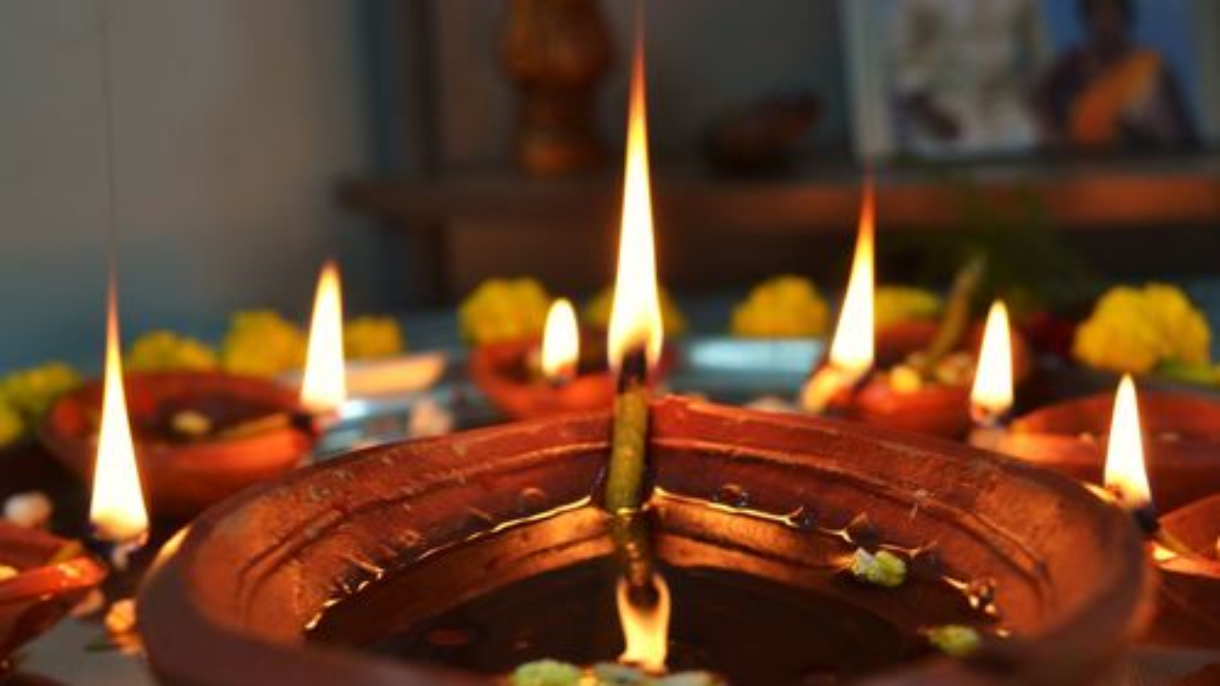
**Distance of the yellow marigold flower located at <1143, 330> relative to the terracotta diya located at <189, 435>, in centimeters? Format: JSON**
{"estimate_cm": 26.9}

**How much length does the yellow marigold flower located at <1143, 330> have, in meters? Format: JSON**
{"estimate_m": 0.037}

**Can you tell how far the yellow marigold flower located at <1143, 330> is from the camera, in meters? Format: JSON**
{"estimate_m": 0.714}

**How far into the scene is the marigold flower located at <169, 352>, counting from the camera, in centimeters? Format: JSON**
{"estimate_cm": 73.0}

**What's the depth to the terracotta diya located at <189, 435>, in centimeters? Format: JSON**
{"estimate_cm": 66.5}

